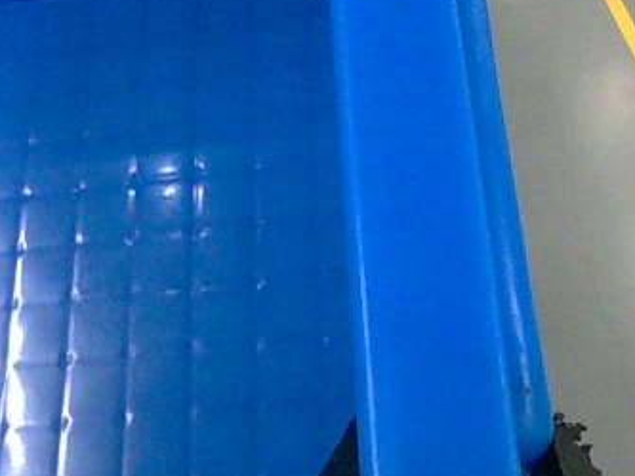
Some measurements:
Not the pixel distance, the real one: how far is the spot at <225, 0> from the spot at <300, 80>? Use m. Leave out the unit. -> 0.049
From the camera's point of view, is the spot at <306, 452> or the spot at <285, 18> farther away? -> spot at <285, 18>
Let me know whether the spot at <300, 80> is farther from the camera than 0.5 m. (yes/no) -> No
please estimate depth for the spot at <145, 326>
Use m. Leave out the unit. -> 0.255
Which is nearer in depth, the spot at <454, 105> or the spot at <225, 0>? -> spot at <454, 105>
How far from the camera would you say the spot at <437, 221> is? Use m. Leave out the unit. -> 0.080
